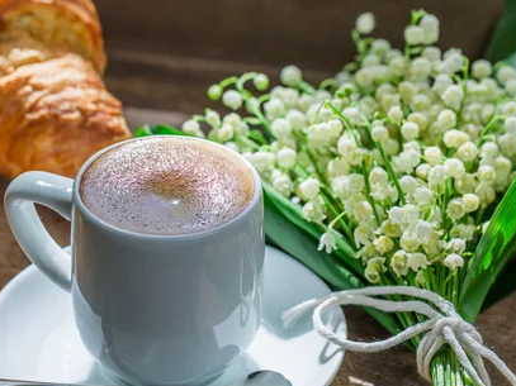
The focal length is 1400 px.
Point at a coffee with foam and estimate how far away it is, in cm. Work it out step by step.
Pixel: (167, 186)
Opposite edges: (80, 187), (254, 185)
Size in pixels = sqrt((254 - 80)^2 + (187 - 185)^2) = 174 px
Actual size: about 5.7 cm
Distance = focal length * actual size / size in pixels = 1400 * 5.7 / 174 = 45.9 cm
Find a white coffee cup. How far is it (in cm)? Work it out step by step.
Pixel: (150, 282)
Opposite edges: (5, 209), (254, 333)
Size in pixels = sqrt((254 - 5)^2 + (333 - 209)^2) = 278 px
Actual size: about 8.9 cm
Distance = focal length * actual size / size in pixels = 1400 * 8.9 / 278 = 44.8 cm
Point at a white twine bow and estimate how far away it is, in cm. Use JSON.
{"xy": [430, 344], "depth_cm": 47.6}
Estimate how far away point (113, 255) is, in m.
0.438
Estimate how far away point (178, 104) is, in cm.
66.0
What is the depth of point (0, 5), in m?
0.590
